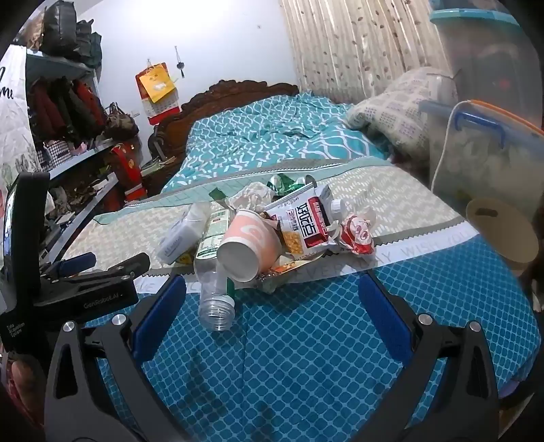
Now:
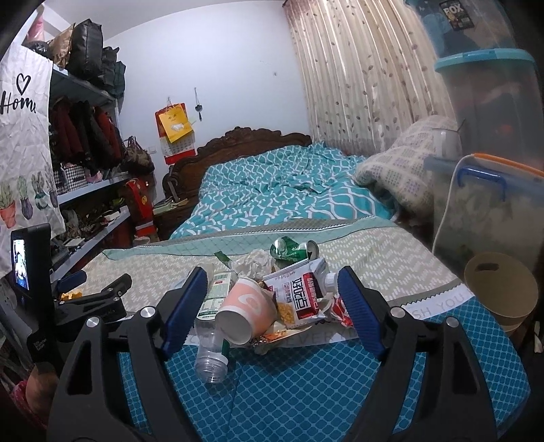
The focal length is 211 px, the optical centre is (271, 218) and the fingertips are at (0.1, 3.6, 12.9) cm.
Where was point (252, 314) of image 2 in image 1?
[257, 244]
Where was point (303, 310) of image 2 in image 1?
[312, 236]
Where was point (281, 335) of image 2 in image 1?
[290, 266]
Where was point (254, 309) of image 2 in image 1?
[259, 239]
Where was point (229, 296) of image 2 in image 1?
[230, 229]
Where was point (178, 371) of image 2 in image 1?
[181, 324]
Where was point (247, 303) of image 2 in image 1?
[250, 233]
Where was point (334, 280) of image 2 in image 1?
[341, 206]
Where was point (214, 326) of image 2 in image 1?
[215, 266]
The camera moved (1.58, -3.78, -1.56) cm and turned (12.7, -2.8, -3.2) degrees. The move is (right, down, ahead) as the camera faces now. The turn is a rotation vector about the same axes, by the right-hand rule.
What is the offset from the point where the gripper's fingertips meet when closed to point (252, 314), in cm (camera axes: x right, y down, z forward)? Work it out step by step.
Same point in image 1: (257, 244)
Lens distortion: too large to triangulate
Estimated depth ≈ 23.6 cm
Right of the camera ≈ -2.3 cm
Down from the camera ≈ 11.6 cm
Offset = (right, down, depth) - fingertips = (-2.3, 11.6, 23.6) - (0.1, 3.6, 12.9) = (-2.4, 8.0, 10.7) cm
Between the fingers? no
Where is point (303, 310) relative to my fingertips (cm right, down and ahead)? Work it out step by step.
Same point in image 1: (312, 236)
Lens distortion: too large to triangulate
Estimated depth ≈ 24.5 cm
Right of the camera ≈ 4.1 cm
Down from the camera ≈ 11.5 cm
Offset = (right, down, depth) - fingertips = (4.1, 11.5, 24.5) - (0.1, 3.6, 12.9) = (4.0, 7.9, 11.6) cm
Between the fingers? no
